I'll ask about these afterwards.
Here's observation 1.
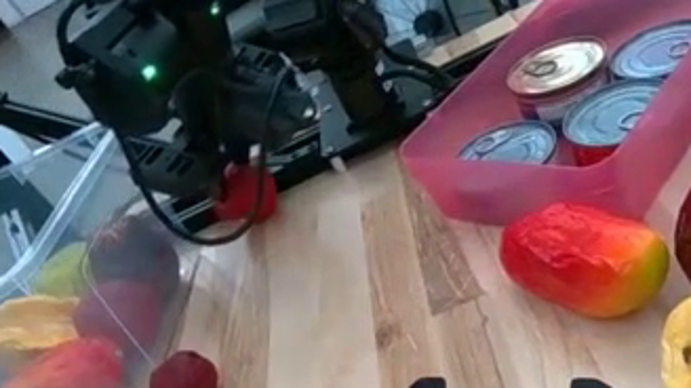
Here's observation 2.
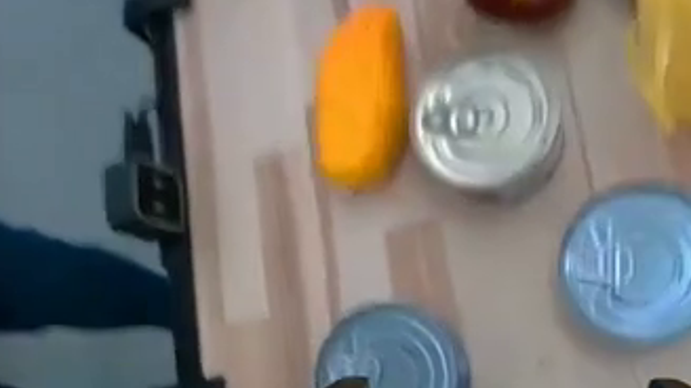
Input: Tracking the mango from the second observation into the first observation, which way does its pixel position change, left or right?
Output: right
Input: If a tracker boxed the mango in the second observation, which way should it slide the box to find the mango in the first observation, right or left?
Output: right
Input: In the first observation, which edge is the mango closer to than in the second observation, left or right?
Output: right
